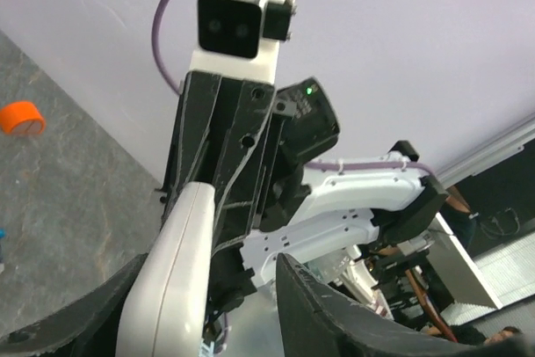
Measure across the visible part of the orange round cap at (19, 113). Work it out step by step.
Actual size ≈ 4.7 cm
Endpoints: (19, 101), (20, 134)
Size in the image = √((20 − 19)² + (134 − 101)²) = 33 px
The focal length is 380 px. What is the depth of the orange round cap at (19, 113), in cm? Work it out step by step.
Distance = focal length × actual size ÷ size in the image = 380 × 4.7 ÷ 33 = 54.1 cm
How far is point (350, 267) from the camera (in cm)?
145.7
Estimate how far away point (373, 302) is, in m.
1.56
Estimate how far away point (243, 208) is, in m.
0.25
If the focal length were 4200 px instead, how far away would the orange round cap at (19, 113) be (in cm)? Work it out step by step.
Distance = focal length × actual size ÷ size in the image = 4200 × 4.7 ÷ 33 = 598.2 cm
